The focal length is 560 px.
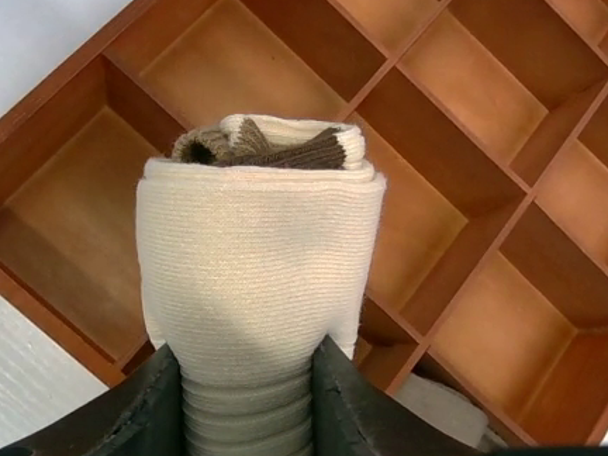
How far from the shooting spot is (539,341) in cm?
28.8

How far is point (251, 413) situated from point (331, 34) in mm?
187

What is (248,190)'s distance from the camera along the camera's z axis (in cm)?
11.0

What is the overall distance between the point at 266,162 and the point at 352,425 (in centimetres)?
6.1

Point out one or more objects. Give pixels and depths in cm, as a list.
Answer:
- orange tray (493, 76): 31.9 cm
- rolled sock (259, 242): 11.3 cm
- pale sock (438, 406): 22.4 cm

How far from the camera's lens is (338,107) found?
0.282 metres

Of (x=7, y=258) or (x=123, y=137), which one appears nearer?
(x=7, y=258)

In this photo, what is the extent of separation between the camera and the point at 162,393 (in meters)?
0.103

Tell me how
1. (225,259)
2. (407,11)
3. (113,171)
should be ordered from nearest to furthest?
(225,259) < (113,171) < (407,11)

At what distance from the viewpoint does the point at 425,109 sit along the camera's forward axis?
0.830 ft

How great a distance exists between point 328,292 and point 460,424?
0.441 feet

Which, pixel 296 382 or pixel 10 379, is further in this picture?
pixel 10 379

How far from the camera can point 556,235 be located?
25.7 cm

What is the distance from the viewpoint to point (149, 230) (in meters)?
0.117

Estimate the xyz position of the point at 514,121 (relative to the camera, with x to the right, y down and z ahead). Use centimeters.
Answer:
(11.4, -5.7, 31.6)

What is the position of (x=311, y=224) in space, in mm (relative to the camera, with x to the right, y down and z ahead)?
(1, -1, 117)

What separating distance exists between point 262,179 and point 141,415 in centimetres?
5.0

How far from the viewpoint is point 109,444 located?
0.074 m
